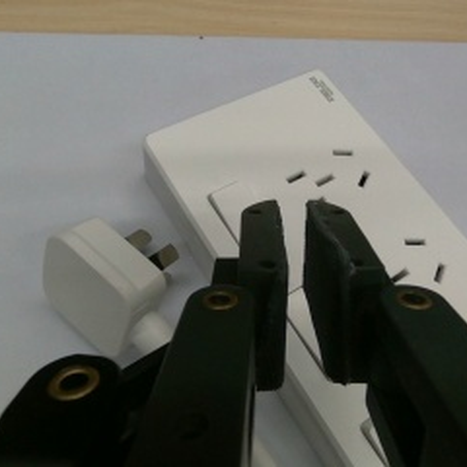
Q1. Looking at the picture, what's the actual width of the white plug located at (104, 281) (cm)? Roughly is fine.
A1. ~4 centimeters

Q2. Distance of the power strip located at (287, 146) relative to the white plug located at (104, 281) (cm)? Roughly is fine.
A2. ~8 centimeters

